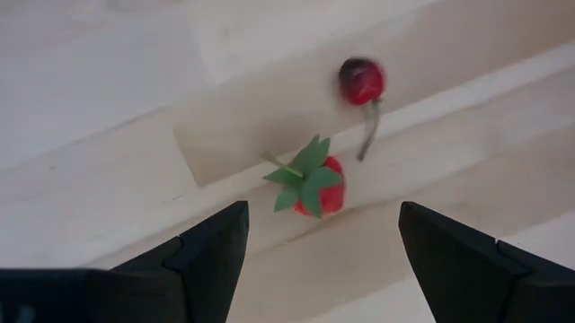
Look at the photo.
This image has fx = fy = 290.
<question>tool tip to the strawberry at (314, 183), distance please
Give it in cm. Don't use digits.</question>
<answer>Three centimetres.</answer>
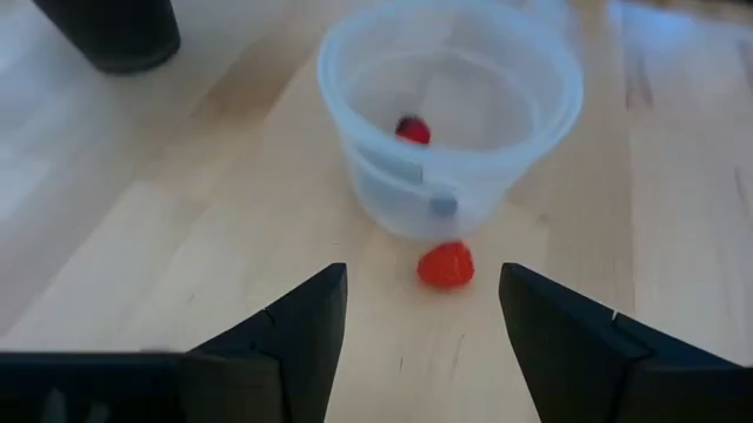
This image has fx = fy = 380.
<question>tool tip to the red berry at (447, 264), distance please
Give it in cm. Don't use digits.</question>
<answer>Eight centimetres.</answer>
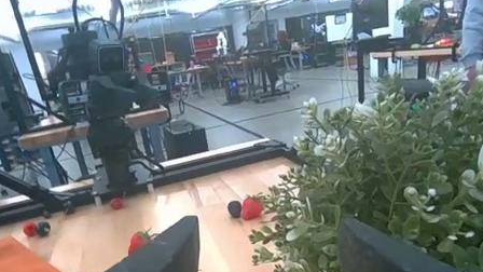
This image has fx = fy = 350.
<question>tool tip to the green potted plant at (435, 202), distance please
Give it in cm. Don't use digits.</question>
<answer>Nine centimetres.</answer>
